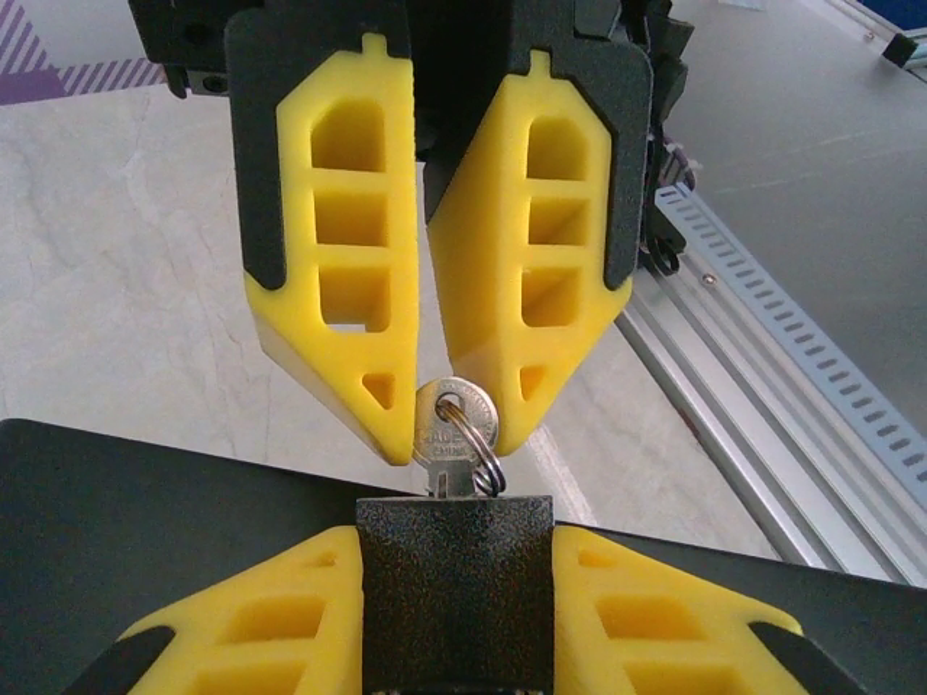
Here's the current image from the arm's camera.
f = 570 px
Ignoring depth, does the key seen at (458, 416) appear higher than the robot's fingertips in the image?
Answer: yes
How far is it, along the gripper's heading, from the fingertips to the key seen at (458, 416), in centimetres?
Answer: around 1.3 cm
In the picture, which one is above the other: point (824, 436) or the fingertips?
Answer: point (824, 436)
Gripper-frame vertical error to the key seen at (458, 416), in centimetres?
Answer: up 2.0 cm
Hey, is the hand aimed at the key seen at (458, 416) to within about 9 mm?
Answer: no
